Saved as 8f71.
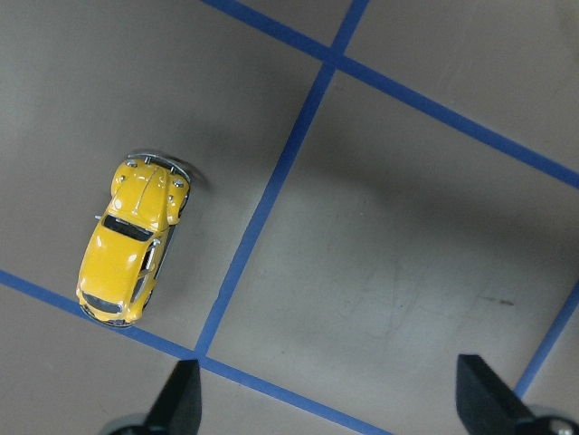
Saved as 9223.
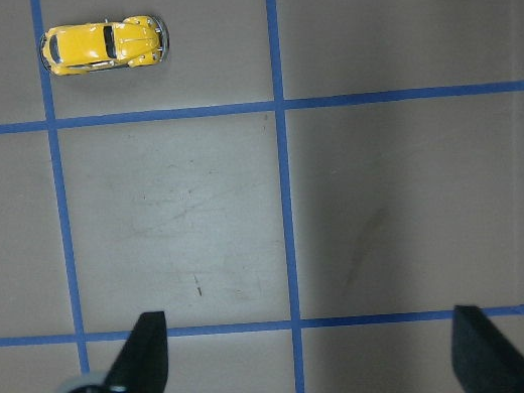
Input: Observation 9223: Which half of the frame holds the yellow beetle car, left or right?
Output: Left
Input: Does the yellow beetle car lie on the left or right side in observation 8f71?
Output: Left
